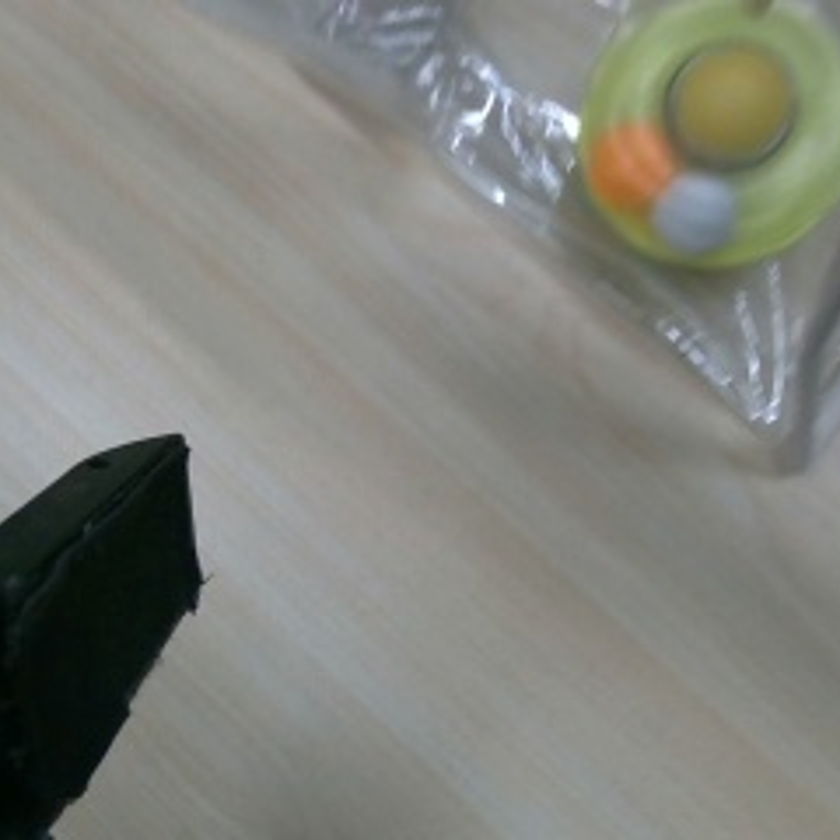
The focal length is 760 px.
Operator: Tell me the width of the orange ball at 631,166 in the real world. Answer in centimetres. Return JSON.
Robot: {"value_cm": 2.7}
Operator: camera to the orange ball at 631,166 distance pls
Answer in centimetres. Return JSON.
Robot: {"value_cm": 22.9}
